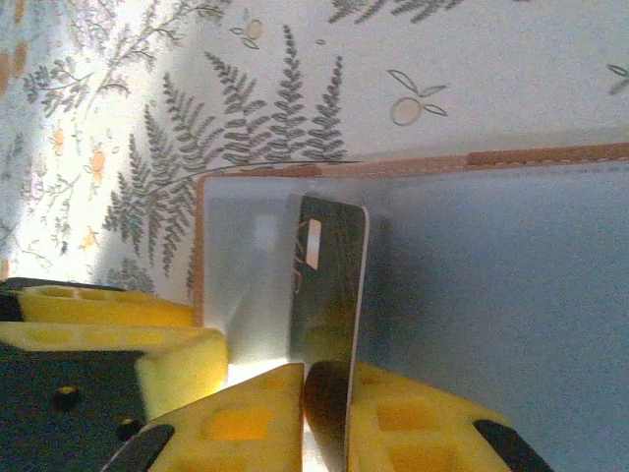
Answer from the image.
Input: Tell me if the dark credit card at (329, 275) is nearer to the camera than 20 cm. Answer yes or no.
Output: yes
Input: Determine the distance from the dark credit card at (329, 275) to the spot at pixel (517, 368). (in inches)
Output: 1.9 in
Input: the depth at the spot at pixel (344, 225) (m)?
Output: 0.092 m
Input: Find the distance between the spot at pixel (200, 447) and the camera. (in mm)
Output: 58 mm
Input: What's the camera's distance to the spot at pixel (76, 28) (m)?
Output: 0.232 m
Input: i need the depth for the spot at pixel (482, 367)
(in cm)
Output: 9.0 cm
